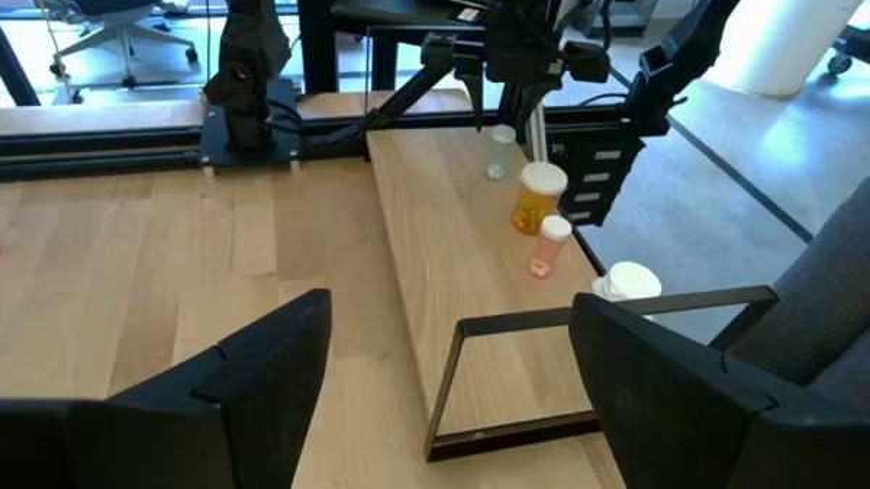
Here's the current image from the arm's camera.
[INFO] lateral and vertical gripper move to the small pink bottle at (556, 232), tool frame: Right by 11.9 cm / down by 8.7 cm.
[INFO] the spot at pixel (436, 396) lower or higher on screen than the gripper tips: Lower.
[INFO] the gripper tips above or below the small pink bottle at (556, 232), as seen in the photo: Below.
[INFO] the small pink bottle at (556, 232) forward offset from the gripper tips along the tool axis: 29.7 cm.
